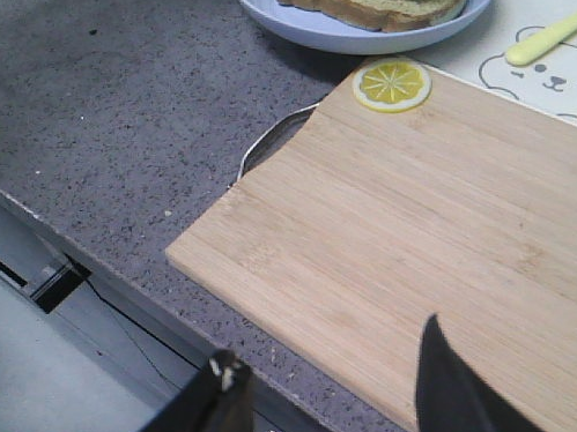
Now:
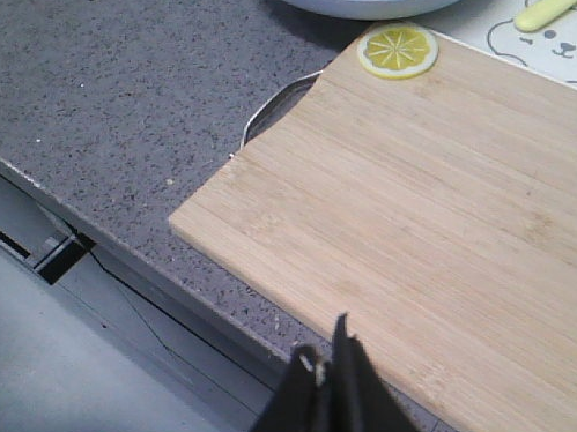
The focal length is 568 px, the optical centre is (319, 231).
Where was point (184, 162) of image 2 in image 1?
[182, 193]
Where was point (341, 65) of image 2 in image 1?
[337, 98]
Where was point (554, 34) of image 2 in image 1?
[544, 67]
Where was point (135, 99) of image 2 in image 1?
[135, 132]
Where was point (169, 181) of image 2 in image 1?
[167, 213]
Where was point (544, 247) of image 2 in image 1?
[537, 279]
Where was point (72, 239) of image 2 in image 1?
[69, 268]
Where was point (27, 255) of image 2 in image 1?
[24, 284]
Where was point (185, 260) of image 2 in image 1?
[182, 291]
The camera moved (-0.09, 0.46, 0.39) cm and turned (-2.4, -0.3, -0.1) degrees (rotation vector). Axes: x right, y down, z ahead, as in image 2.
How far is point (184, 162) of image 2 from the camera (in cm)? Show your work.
Match in image 1: (182, 193)
Lens distortion: small
With the camera's turn undone = (182, 193) rotated by (2.4, 0.3, 0.1) degrees = (185, 169)
Disparity in y = 169 − 162 = 7 px, too small to triangulate
Depth ≈ 39.0 cm
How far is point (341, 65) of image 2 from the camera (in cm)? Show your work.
Match in image 1: (337, 98)
Lens distortion: small
With the camera's turn undone = (337, 98) rotated by (2.4, 0.3, 0.1) degrees = (340, 73)
Disparity in y = 73 − 65 = 8 px, too small to triangulate
Depth ≈ 41.5 cm
